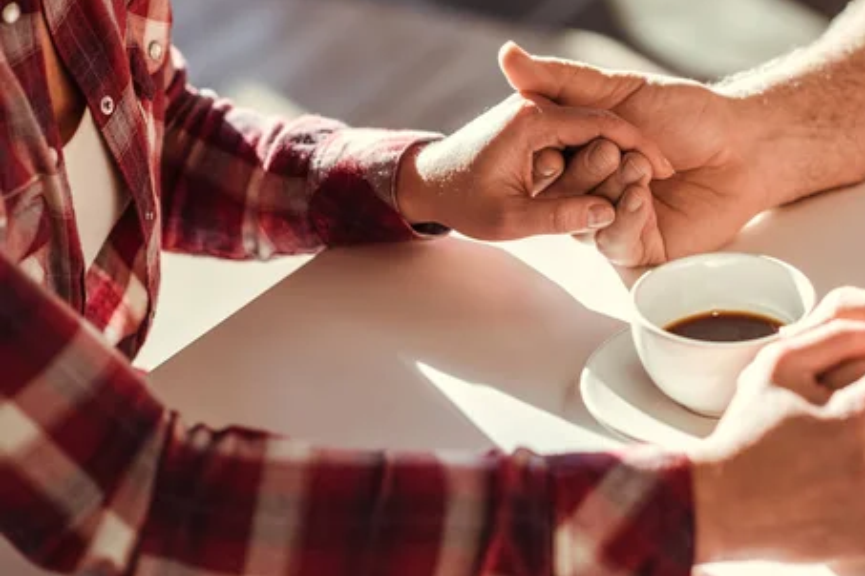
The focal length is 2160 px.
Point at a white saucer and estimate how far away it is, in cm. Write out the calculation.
Pixel: (636, 399)
Opposite edges: (589, 359), (694, 443)
Apparent size = sqrt((694 - 589)^2 + (443 - 359)^2) = 134 px
True size: about 6.7 cm
Distance from the camera = focal length * true size / apparent size = 2160 * 6.7 / 134 = 108.0 cm
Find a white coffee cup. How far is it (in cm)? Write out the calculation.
Pixel: (699, 296)
Opposite edges: (646, 370), (787, 264)
Apparent size = sqrt((787 - 646)^2 + (370 - 264)^2) = 176 px
True size: about 9.0 cm
Distance from the camera = focal length * true size / apparent size = 2160 * 9.0 / 176 = 110.5 cm
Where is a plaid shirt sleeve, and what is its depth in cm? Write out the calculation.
Pixel: (274, 178)
Opposite edges: (161, 161), (442, 229)
Apparent size = sqrt((442 - 161)^2 + (229 - 161)^2) = 289 px
True size: about 17.5 cm
Distance from the camera = focal length * true size / apparent size = 2160 * 17.5 / 289 = 130.8 cm
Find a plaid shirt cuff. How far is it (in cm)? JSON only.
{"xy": [621, 525], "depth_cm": 96.4}
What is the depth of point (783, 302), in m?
1.096
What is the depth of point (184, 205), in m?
1.342
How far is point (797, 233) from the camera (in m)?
1.212
